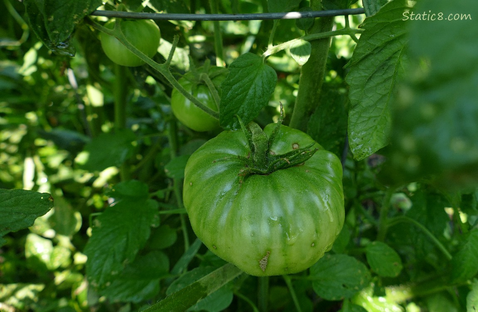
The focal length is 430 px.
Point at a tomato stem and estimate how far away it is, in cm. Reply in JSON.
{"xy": [155, 64], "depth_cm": 24.8}
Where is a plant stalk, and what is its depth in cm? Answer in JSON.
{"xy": [312, 73], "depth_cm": 27.8}
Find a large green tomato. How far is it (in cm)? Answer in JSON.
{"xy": [264, 198], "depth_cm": 21.5}
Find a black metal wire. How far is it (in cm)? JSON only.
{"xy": [228, 15], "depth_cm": 24.8}
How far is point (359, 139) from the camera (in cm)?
22.0
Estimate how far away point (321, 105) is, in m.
0.29
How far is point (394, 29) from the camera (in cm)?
21.3
